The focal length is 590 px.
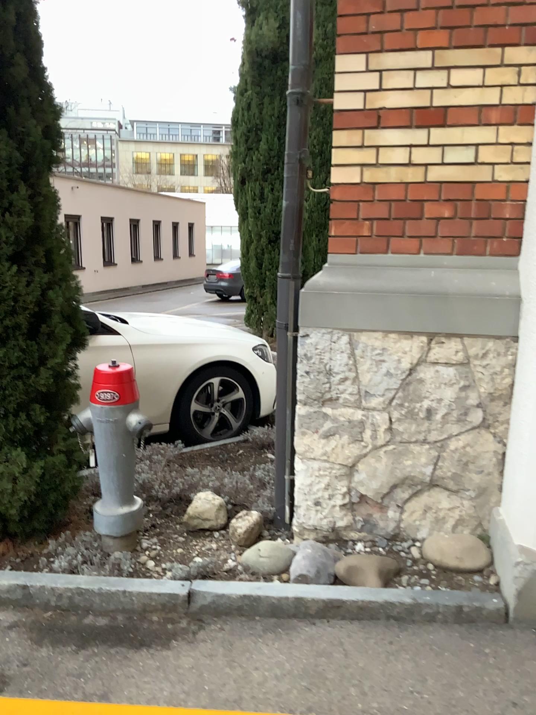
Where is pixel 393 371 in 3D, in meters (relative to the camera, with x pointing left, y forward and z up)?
(-0.52, 2.45, -0.09)

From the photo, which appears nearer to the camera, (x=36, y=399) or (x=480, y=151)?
(x=480, y=151)

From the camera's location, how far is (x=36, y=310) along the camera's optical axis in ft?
8.73

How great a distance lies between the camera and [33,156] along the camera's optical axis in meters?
2.53

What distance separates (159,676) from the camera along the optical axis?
1952mm

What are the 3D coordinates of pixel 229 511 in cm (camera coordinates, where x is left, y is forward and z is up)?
(20, 317, -86)

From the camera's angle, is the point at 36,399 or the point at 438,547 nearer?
the point at 438,547

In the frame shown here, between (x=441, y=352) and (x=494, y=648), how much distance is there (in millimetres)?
1077

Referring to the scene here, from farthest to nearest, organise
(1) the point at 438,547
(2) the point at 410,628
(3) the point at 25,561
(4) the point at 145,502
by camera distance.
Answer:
(4) the point at 145,502 → (3) the point at 25,561 → (1) the point at 438,547 → (2) the point at 410,628

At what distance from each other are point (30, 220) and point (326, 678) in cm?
213

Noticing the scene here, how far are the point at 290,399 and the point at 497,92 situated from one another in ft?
5.06

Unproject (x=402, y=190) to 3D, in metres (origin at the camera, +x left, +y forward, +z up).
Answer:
(-0.55, 2.41, 0.65)

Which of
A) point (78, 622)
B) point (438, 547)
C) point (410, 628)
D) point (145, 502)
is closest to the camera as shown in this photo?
point (410, 628)

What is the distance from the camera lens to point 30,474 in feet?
8.70

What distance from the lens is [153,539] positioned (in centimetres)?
288

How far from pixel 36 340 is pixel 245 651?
5.20ft

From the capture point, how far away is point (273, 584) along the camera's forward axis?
2270 millimetres

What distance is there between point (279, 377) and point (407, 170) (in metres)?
1.08

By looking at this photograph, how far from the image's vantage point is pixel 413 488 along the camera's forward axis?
254 cm

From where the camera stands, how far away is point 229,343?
15.1ft

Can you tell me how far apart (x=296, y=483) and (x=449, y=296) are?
103cm

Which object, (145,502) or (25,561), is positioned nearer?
(25,561)

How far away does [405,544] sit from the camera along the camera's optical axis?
256cm
